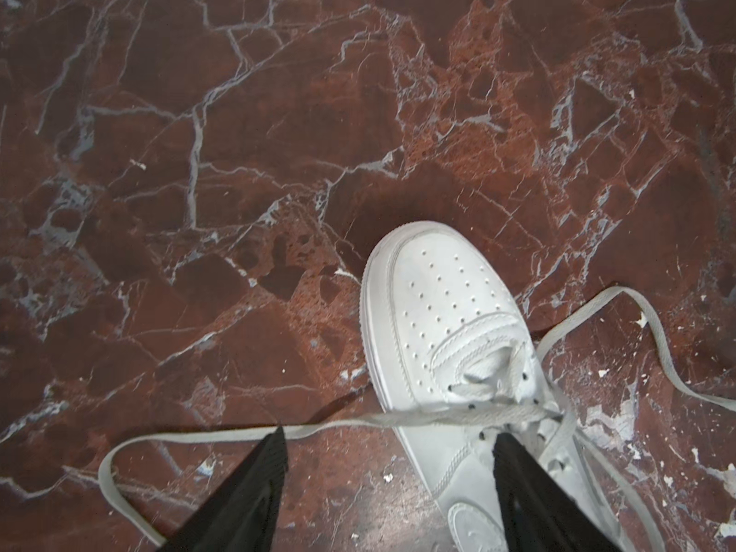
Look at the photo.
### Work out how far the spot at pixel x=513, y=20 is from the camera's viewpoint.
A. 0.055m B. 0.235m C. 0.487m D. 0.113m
B

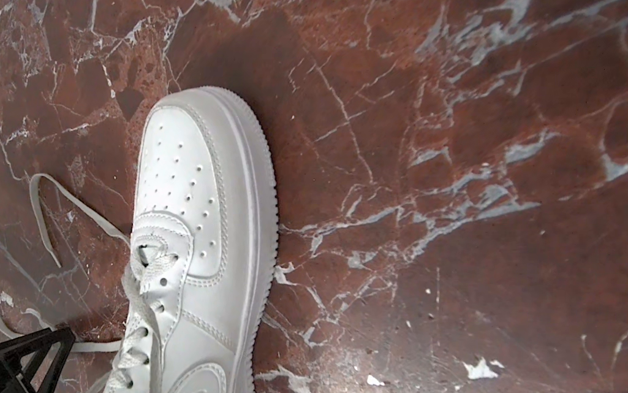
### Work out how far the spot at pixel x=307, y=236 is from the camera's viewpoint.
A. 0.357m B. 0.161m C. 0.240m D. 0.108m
C

